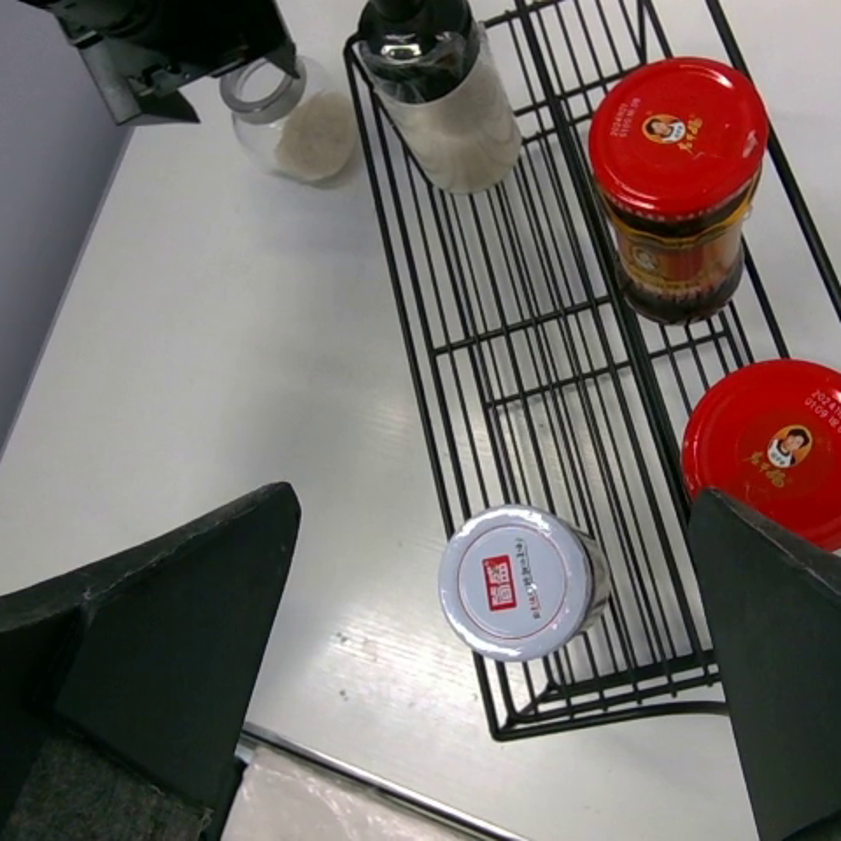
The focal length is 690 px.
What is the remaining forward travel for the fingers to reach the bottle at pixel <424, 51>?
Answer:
9.9 inches
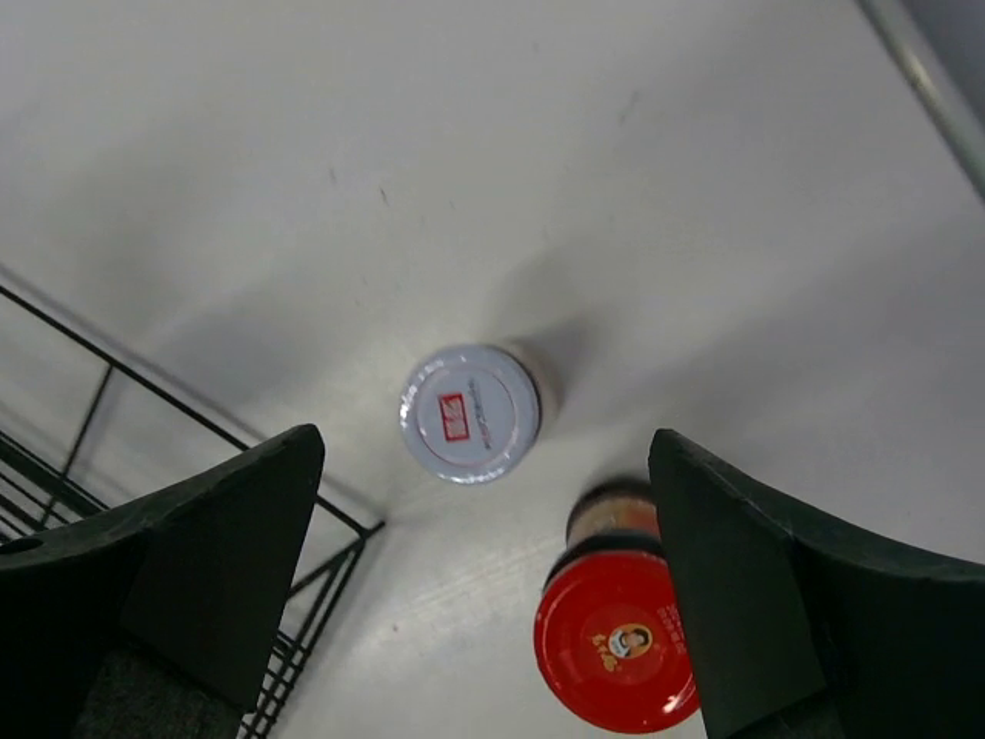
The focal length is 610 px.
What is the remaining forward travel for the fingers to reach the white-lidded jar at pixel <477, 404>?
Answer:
2.9 inches
